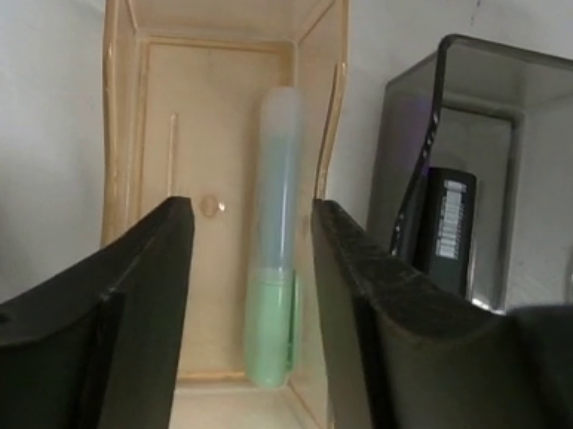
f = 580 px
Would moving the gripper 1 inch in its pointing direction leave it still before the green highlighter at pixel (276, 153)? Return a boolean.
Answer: True
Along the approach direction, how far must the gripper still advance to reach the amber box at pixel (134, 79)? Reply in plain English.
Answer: Estimated 3.7 inches.
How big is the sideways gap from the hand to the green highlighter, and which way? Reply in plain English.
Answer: Estimate: 0.3 inches right.
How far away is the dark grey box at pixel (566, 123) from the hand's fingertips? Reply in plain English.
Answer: That's about 6.3 inches.
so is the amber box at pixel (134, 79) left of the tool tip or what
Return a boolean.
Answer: True
